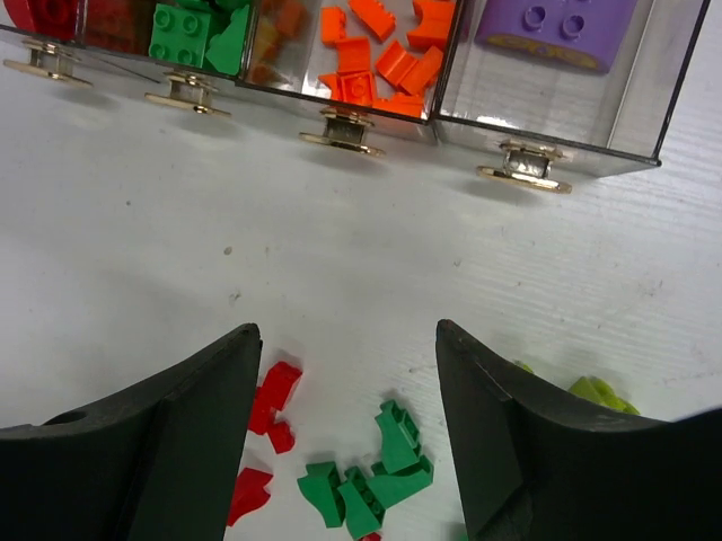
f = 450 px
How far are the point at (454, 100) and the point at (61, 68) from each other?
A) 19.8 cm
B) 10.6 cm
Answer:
A) 19.8 cm
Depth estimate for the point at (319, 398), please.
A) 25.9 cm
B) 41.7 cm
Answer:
A) 25.9 cm
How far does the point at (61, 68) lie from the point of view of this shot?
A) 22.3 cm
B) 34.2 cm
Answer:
A) 22.3 cm
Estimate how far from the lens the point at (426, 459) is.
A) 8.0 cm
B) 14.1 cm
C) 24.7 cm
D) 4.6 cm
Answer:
C) 24.7 cm
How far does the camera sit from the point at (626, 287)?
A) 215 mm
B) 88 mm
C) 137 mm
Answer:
A) 215 mm
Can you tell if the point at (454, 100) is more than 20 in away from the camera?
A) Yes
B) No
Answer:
B) No
